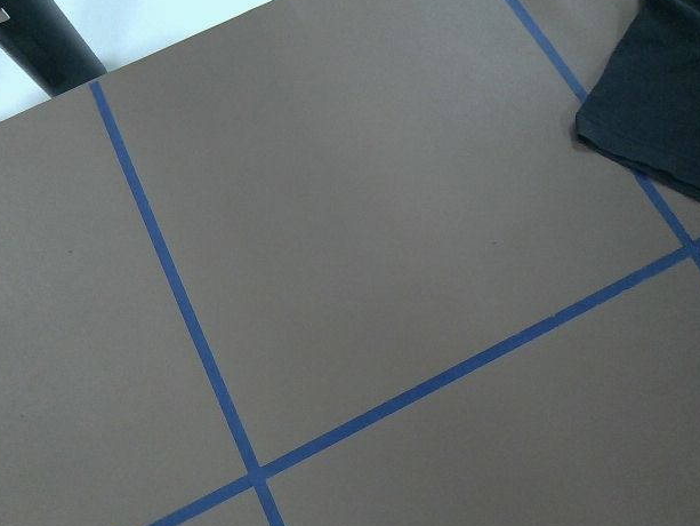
Measure the surface at (570, 358) to the surface at (566, 69), straight line. Answer in a sentence.
Answer: Measured point to point, the surface at (570, 358) and the surface at (566, 69) are 27.0 centimeters apart.
Tell me how far into the scene the surface at (570, 358) sits, measured from the camera. Answer in a sentence.
Answer: The camera is separated from the surface at (570, 358) by 42.7 centimeters.
How far away from the viewer does the surface at (176, 424) sit? Answer in a sentence.
Answer: The distance from the camera to the surface at (176, 424) comes out to 42.7 centimeters.
Let me know the depth of the surface at (613, 48). Answer in a sentence.
Answer: Measured from the camera, the surface at (613, 48) is 50.4 centimeters away.
Please tell me the depth of the surface at (119, 519) as seen from the camera. Answer in a sentence.
Answer: The range from the camera to the surface at (119, 519) is 40.9 centimeters.
What depth would a depth sensor at the camera report for the surface at (566, 69)? Answer in a sentence.
Answer: The surface at (566, 69) appears at a camera distance of 50.0 centimeters.
i need the depth for the surface at (689, 428)
Answer in a sentence.
Answer: The depth at the surface at (689, 428) is 40.8 centimeters.
